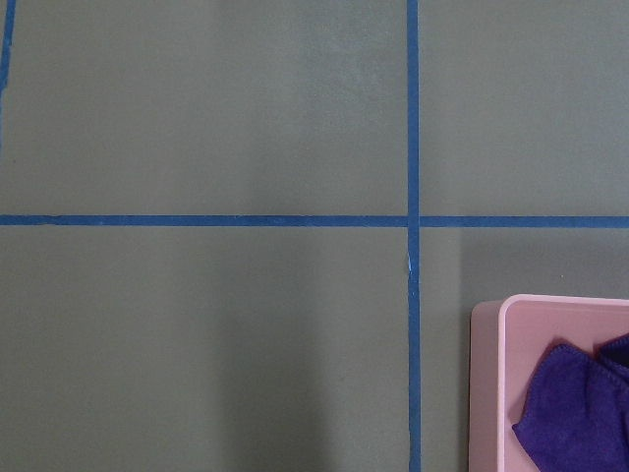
### Tell me if the point at x=390, y=337 is nearer to the camera than 20 inches. Yes or no?
Yes.

### From this vantage point, how far off is the point at x=506, y=452 in inches?
14.9

### Please estimate how far the point at x=217, y=103 lies from the point at x=175, y=292. I need it in inches.
7.1

